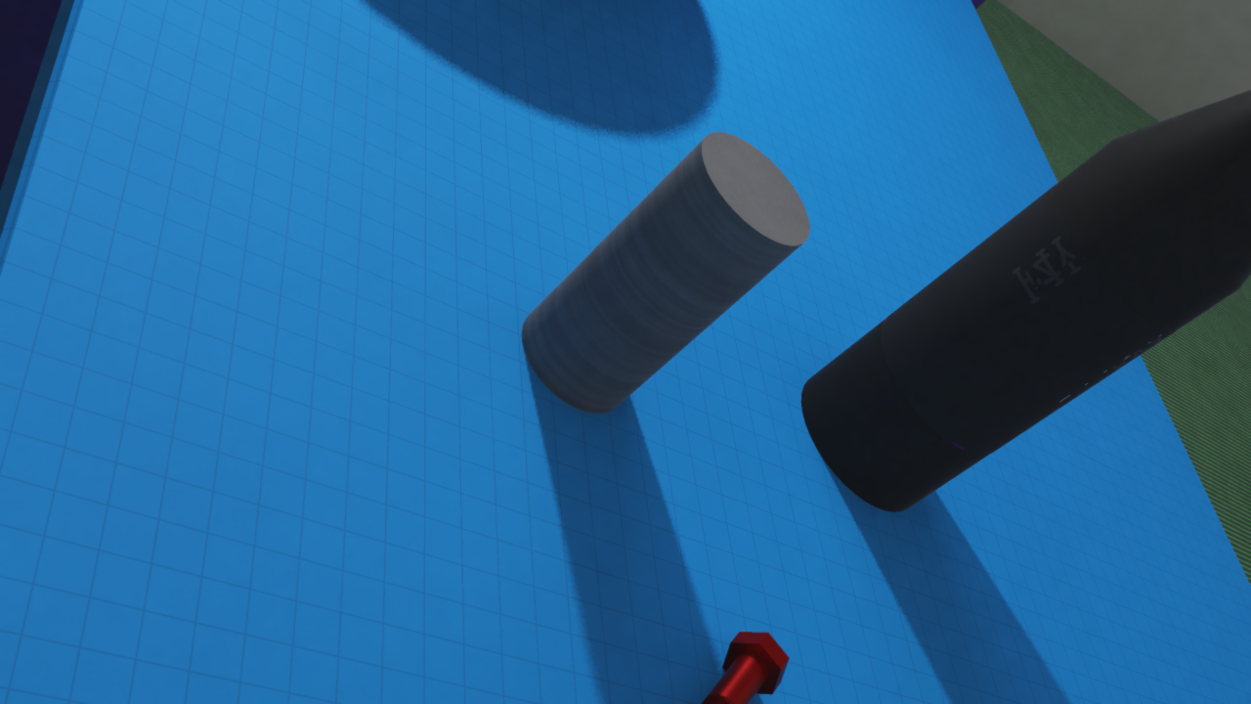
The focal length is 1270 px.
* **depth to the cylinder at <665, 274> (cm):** 34
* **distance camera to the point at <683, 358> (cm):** 43
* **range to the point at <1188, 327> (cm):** 304
